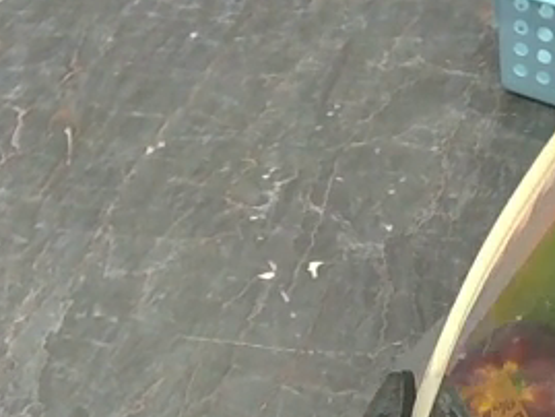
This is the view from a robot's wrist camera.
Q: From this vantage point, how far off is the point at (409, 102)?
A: approximately 49.8 cm
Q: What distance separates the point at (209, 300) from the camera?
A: approximately 42.7 cm
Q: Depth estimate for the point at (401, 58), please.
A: approximately 52.7 cm
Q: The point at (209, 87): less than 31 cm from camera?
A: no
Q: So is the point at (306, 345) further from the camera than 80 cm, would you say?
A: no
